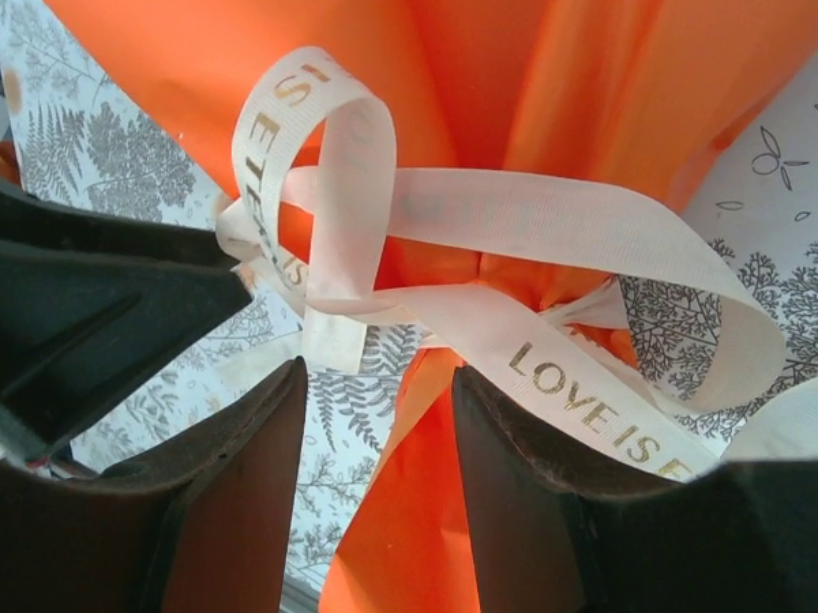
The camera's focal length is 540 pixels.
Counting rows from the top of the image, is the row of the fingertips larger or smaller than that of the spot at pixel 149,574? Smaller.
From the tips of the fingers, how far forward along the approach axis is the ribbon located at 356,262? 33 millimeters.
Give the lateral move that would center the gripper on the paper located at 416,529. Right 14 millimeters.
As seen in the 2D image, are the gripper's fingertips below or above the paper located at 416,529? Above.
